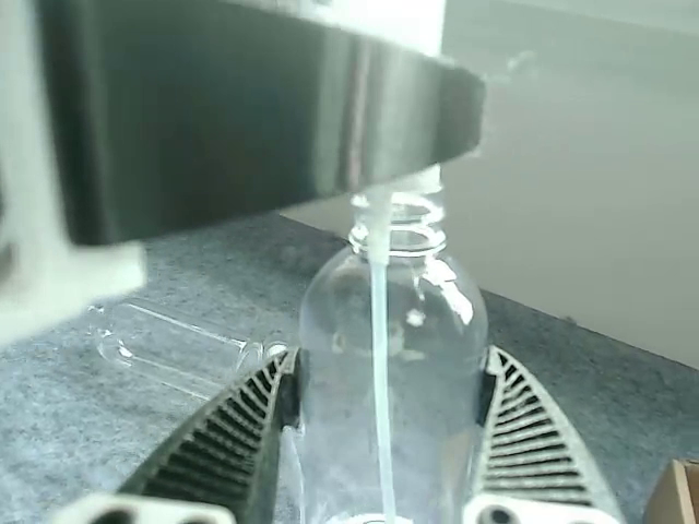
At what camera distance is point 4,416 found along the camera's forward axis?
25.2cm

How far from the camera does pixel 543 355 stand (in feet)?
1.28

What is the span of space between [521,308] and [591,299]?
2.32 inches

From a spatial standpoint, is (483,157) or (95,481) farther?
(483,157)

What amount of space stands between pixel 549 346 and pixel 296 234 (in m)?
0.27

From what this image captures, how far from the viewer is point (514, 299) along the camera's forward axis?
18.30 inches

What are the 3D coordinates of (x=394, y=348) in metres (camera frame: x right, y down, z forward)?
(0.007, 0.017, 0.099)

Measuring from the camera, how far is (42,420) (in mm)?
254

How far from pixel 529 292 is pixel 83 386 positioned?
0.36 m

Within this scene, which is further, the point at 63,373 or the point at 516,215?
the point at 516,215

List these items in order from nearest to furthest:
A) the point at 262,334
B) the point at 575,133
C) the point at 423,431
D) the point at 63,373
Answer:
the point at 423,431, the point at 63,373, the point at 262,334, the point at 575,133

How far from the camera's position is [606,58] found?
36.9 cm

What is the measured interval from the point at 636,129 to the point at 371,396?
36.7cm

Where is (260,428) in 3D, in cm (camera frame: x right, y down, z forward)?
(-1.9, 3.1, 9.4)

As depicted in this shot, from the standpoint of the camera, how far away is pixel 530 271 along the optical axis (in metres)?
0.45

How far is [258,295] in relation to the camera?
397 millimetres

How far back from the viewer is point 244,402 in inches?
3.89

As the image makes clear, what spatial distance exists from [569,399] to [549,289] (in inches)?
4.90

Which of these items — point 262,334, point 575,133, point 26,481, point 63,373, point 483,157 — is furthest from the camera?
point 483,157

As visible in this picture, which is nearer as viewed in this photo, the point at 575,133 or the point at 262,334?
the point at 262,334

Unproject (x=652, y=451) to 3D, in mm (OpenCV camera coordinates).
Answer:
(186, 121, 315)

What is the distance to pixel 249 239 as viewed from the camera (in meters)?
0.48

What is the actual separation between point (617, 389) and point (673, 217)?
141 millimetres
